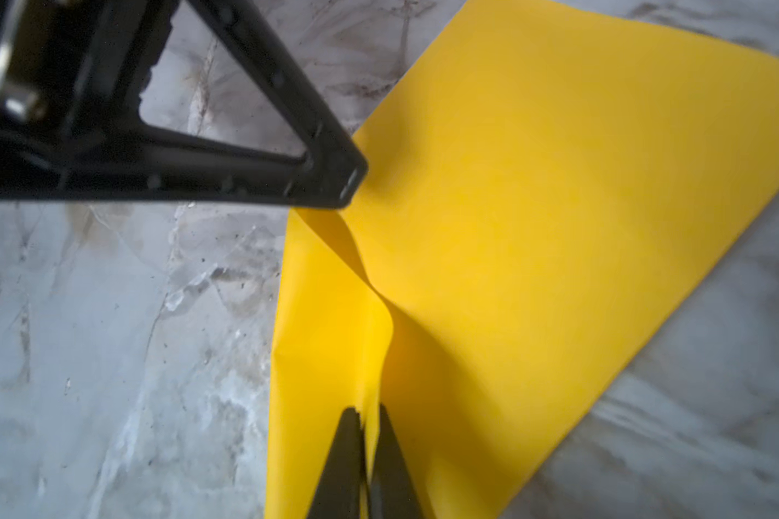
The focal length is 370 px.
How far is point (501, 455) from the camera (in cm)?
8.6
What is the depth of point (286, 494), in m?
0.096
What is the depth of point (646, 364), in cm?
8.2
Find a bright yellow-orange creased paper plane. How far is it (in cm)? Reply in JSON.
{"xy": [578, 145], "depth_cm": 9.9}
